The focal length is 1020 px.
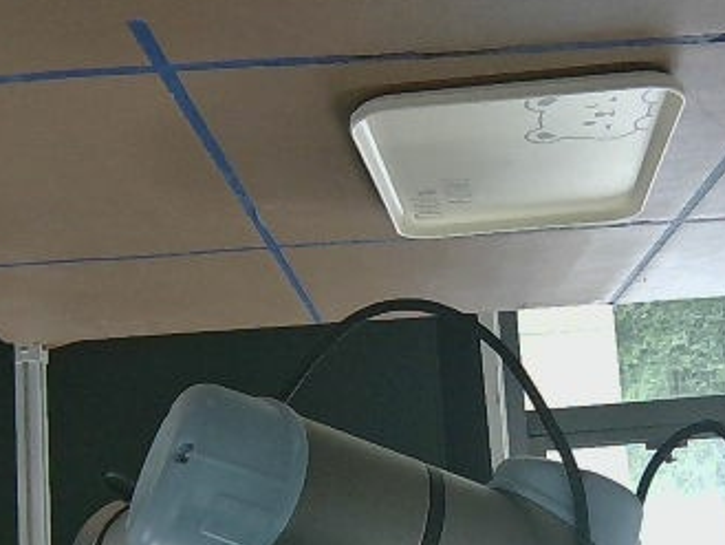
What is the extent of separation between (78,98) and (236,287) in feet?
1.775

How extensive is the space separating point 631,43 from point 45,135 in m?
0.385

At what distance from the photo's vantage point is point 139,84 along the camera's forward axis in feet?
2.120

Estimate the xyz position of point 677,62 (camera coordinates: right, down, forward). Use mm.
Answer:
(197, -131, 642)

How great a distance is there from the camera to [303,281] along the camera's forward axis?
45.98 inches

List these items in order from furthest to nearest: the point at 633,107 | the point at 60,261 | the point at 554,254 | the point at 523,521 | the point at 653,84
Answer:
the point at 554,254 → the point at 60,261 → the point at 633,107 → the point at 653,84 → the point at 523,521

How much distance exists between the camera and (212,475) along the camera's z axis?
1.336 ft

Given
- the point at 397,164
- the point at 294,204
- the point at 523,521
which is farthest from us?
the point at 294,204

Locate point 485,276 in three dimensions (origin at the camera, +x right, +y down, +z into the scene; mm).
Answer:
(144, 5, 1194)

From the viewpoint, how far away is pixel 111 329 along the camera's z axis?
137.5 centimetres

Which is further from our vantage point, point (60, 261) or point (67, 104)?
point (60, 261)

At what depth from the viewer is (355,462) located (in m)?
0.430

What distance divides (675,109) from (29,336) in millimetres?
975

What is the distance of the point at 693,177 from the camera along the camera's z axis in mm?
867

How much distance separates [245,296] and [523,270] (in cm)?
32.7

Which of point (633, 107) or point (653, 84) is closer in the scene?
point (653, 84)

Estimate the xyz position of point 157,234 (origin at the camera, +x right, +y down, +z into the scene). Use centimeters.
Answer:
(-18.4, -3.2, 96.2)

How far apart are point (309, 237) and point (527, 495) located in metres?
0.560

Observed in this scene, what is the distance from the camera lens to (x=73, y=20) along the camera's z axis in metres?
0.568

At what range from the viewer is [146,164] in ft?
2.562

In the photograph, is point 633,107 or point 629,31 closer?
point 629,31

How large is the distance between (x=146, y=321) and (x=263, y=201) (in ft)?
1.683

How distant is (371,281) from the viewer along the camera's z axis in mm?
1187
